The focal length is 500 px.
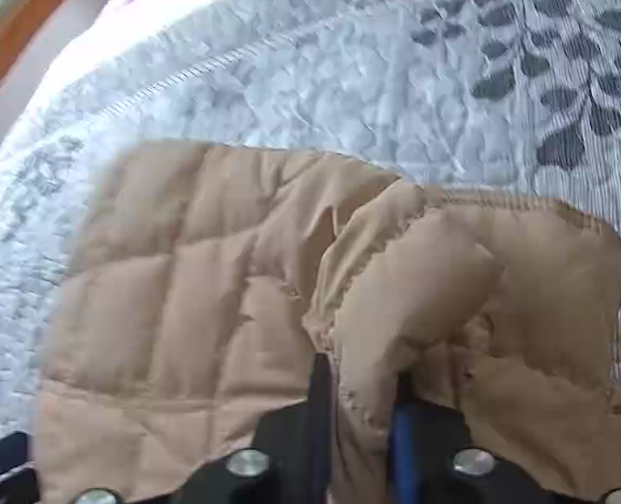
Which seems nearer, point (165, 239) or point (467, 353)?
point (467, 353)

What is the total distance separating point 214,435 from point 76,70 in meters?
0.813

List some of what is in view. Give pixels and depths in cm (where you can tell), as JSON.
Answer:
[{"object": "jacket", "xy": [215, 285], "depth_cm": 17.2}, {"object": "elastic cuff", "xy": [360, 253]}]

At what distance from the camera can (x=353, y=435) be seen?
0.106 m

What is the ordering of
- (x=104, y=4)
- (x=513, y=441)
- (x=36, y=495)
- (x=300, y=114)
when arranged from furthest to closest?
(x=104, y=4), (x=300, y=114), (x=36, y=495), (x=513, y=441)

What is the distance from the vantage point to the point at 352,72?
1.106ft

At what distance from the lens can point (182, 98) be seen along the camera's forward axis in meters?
0.457

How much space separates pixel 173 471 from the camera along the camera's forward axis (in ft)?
0.488

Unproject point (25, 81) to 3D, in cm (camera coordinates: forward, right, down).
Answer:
(152.3, -106.4, -61.7)

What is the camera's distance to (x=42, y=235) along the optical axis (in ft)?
1.613

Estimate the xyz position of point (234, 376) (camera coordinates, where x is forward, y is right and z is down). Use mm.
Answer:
(154, -25, 40)

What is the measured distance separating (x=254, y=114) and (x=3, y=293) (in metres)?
0.365

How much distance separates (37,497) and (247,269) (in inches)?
5.89

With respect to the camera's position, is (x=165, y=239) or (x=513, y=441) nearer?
(x=513, y=441)

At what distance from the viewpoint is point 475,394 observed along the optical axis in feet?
0.381

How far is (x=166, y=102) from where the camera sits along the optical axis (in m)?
0.474

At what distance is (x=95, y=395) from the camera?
0.583ft

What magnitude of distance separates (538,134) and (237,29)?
35.6cm
